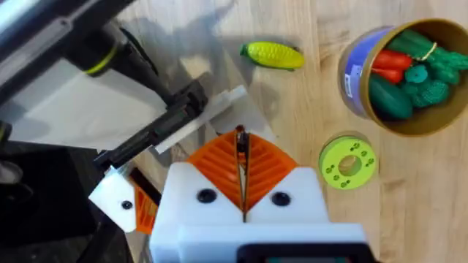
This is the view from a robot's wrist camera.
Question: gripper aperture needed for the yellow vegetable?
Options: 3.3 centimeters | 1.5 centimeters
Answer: 3.3 centimeters

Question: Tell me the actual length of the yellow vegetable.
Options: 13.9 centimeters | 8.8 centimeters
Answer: 8.8 centimeters

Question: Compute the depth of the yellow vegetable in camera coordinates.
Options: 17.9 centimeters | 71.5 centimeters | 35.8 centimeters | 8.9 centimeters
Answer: 35.8 centimeters

